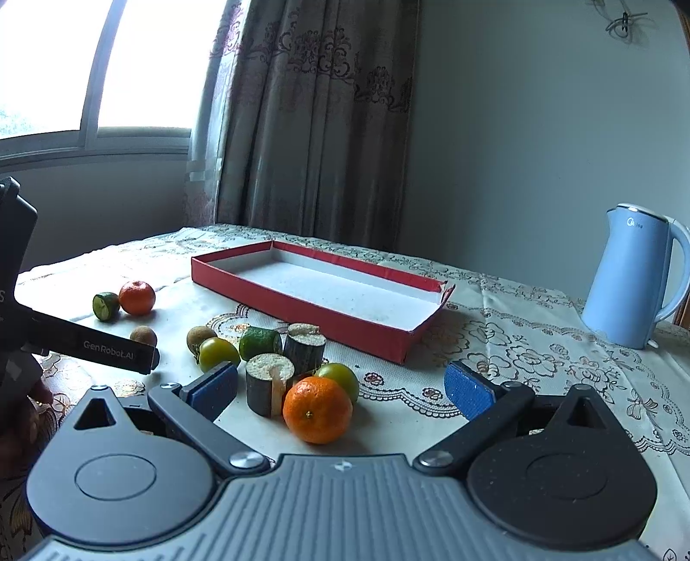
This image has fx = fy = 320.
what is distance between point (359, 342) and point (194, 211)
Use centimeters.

80.2

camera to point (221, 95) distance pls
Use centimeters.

78.1

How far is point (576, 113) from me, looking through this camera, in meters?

0.825

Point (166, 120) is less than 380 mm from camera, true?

No.

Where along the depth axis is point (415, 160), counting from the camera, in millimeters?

1330

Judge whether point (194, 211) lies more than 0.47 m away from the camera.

Yes.

